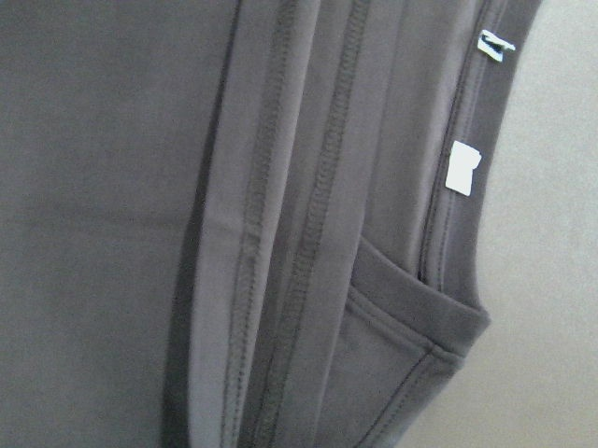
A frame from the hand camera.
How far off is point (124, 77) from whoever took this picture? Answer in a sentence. Point (124, 77) has a depth from the camera of 14.7cm.
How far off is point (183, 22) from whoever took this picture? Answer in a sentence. Point (183, 22) has a depth from the camera of 15.2cm.
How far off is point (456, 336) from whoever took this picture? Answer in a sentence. Point (456, 336) has a depth from the camera of 16.8cm.
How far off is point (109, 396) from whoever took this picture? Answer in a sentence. Point (109, 396) has a depth from the camera of 14.1cm.
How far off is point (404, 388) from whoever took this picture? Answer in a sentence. Point (404, 388) has a depth from the camera of 16.3cm.
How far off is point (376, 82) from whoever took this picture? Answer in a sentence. Point (376, 82) has a depth from the camera of 16.9cm.
